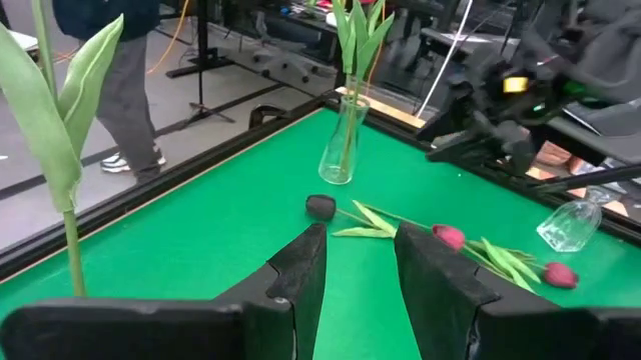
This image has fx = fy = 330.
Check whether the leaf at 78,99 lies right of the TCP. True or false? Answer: False
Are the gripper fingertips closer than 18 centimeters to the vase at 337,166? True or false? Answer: False
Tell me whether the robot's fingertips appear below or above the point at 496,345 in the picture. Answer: In the picture, the robot's fingertips are above the point at 496,345.
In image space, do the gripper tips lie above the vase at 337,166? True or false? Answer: False.
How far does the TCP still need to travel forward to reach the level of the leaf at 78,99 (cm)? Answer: Still 7.8 centimeters.
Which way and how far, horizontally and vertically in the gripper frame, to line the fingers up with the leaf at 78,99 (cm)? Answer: Shift 14.0 centimeters left and 3.9 centimeters up.
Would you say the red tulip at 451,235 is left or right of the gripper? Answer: I'd say right.
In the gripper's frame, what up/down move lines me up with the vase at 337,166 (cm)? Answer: Shift 10.4 centimeters down.
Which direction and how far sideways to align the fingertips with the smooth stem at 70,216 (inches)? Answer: Best guess: 5.7 inches left.
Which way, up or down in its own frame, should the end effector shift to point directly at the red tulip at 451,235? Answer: Move down.
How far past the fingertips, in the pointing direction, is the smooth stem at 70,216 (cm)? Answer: 5.7 centimeters in the pointing direction.
